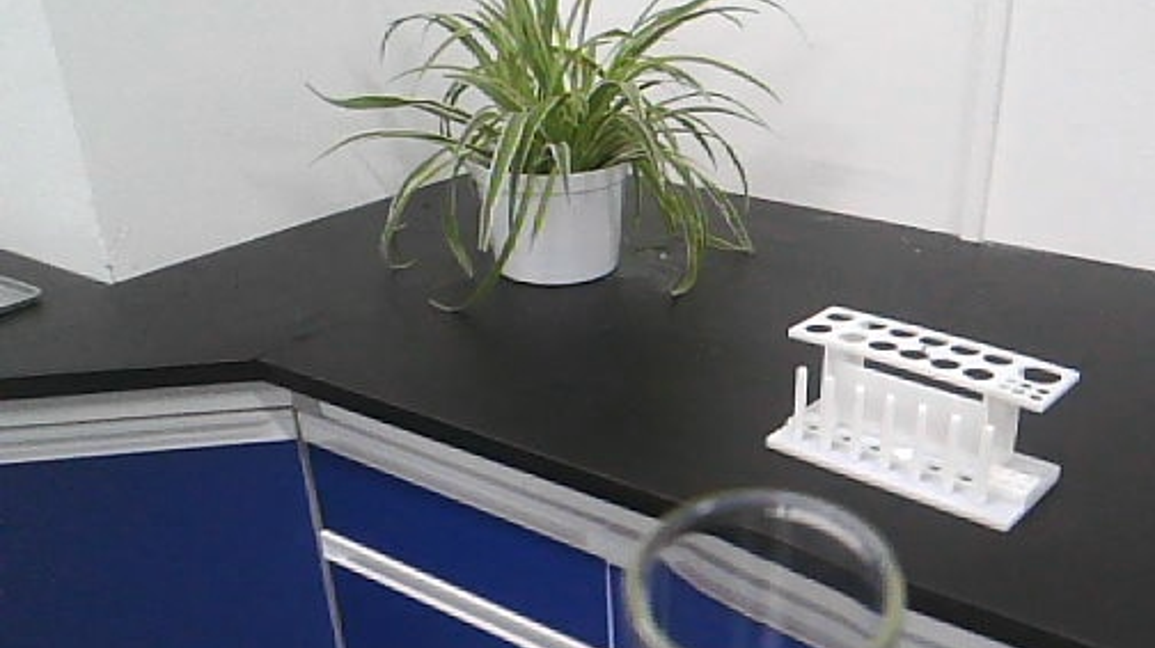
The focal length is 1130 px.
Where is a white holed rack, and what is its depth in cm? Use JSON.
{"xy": [913, 415], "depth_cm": 88.8}
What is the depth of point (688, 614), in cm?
10.2
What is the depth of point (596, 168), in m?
1.210
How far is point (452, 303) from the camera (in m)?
1.209
